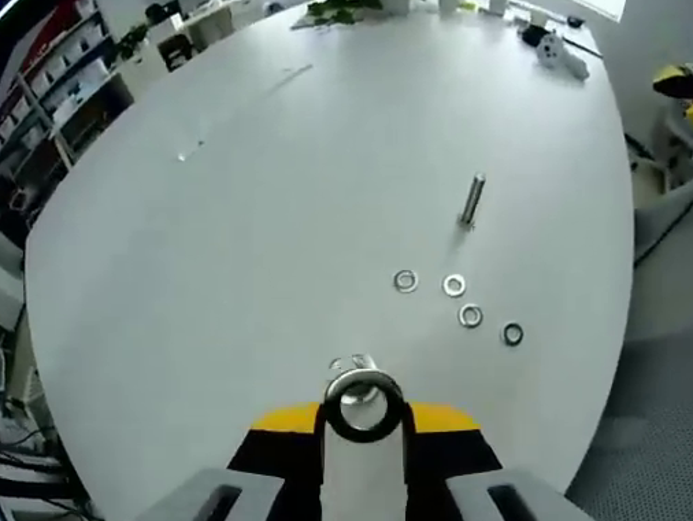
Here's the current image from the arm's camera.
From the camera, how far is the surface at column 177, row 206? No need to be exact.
13 inches

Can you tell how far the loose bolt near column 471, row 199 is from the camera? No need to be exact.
9 inches

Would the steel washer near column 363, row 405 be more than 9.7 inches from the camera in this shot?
No

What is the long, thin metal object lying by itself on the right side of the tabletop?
It looks like a metal bolt.

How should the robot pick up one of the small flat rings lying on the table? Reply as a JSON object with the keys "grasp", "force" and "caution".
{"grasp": "pinch the outer edge from opposite sides with the fingertips", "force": "light but firm", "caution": "come down slowly so the fingers don't hit the table or push the ring away"}

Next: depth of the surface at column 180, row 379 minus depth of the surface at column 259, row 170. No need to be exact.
-4 inches

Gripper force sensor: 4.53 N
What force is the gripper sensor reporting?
4.53 N

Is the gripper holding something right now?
Yes, a ring.

